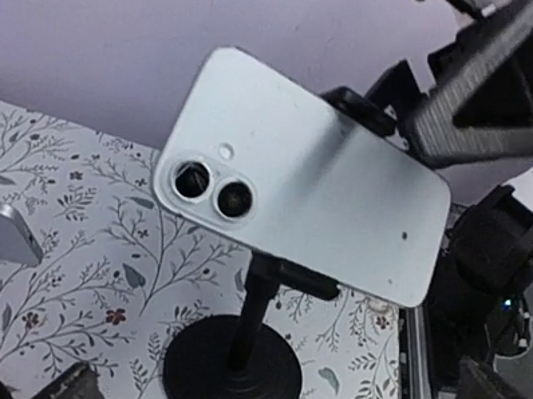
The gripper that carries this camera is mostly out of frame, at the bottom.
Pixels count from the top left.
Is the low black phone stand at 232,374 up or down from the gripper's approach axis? down
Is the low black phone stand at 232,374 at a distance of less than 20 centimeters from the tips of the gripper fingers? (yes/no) no
